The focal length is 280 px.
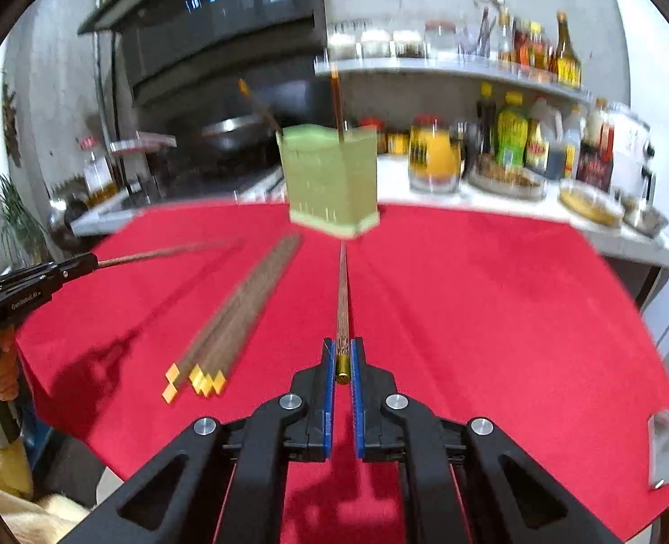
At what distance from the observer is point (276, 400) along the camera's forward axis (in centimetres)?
7.7

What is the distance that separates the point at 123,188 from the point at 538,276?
1.610 meters

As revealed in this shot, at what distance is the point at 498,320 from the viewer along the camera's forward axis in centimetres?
22.6

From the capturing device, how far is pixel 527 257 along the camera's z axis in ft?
0.983

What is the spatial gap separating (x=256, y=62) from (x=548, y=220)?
93.8cm

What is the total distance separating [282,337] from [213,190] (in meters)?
0.533

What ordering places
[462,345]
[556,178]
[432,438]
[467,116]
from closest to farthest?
[432,438] → [462,345] → [556,178] → [467,116]

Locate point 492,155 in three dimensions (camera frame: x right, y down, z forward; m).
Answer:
(0.469, -0.353, 0.677)

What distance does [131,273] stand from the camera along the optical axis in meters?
0.358

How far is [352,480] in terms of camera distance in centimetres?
13.4

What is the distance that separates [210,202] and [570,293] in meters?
0.672

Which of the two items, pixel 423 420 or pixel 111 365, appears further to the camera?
pixel 111 365

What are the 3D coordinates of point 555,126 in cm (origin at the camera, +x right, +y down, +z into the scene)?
(62.1, -42.1, 51.2)

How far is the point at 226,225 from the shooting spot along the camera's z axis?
0.452m

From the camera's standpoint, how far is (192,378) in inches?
7.84

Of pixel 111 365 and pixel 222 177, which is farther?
pixel 222 177

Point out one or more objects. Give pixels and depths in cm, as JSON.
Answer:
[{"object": "holder", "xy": [332, 183], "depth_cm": 34.7}, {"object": "red cloth", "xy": [495, 314], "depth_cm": 23.2}, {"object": "white counter", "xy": [486, 202], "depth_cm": 45.7}]

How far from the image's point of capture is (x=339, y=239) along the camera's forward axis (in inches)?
14.63
